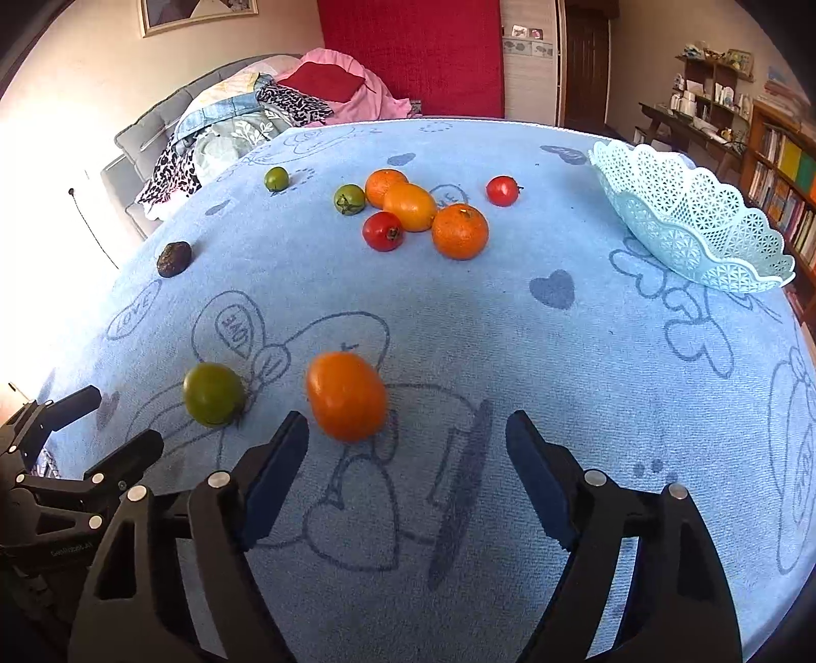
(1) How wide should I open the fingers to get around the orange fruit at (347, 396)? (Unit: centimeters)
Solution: around 3.2 centimeters
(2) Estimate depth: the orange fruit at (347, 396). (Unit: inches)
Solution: around 4.7 inches
